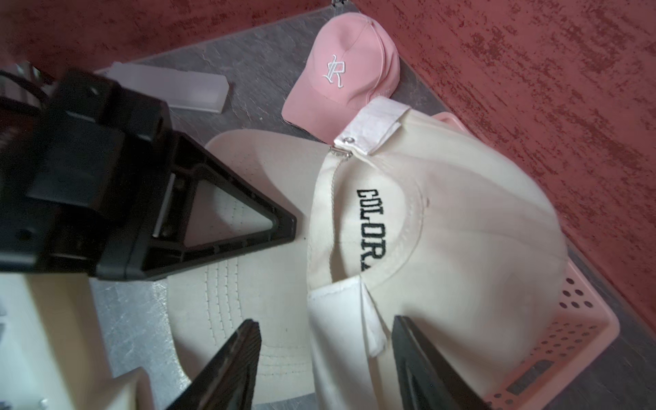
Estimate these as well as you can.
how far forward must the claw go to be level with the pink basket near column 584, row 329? 13.1 centimetres from the fingertips.
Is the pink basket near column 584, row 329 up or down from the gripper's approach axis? You'd move down.
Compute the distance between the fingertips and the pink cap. Roughly 40.5 centimetres.
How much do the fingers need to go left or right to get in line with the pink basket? About 32.6 centimetres to the right.
